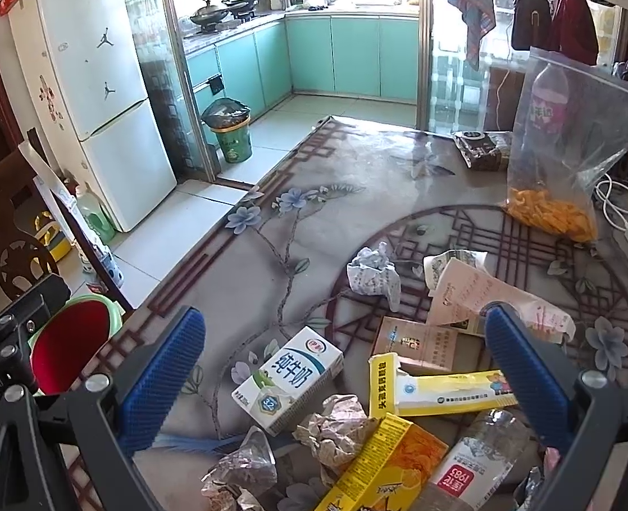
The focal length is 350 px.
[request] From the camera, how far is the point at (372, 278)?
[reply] 39.2 centimeters
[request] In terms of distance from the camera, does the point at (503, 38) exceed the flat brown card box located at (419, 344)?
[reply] yep
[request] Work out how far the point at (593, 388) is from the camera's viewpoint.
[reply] 6.0 centimeters
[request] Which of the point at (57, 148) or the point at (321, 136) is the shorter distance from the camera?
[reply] the point at (321, 136)
